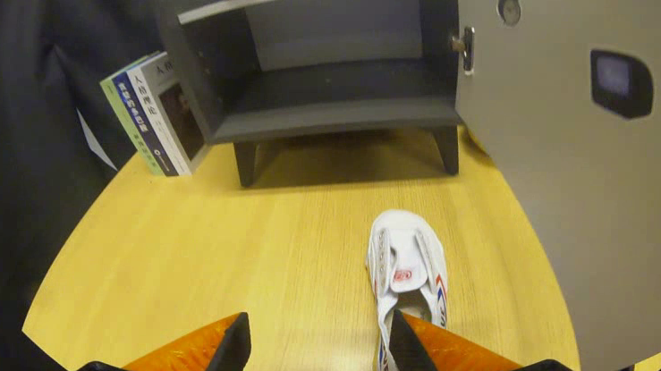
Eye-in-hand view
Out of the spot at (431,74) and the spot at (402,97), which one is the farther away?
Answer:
The spot at (431,74)
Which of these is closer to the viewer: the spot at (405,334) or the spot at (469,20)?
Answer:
The spot at (405,334)
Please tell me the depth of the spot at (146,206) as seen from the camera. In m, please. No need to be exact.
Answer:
0.47 m
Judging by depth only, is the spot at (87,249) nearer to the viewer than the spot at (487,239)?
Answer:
No
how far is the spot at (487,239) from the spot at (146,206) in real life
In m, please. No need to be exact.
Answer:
0.56 m
